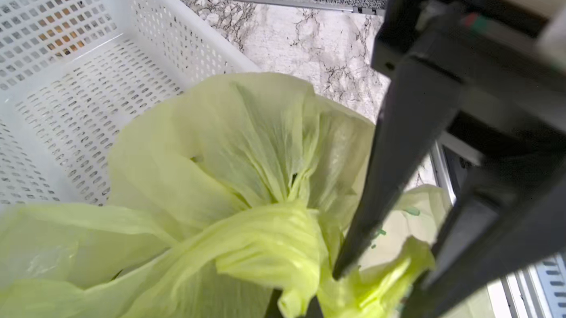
**How big is the gap between the gripper tips and the white perforated basket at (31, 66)?**
The fingertips are 44.8 cm from the white perforated basket.

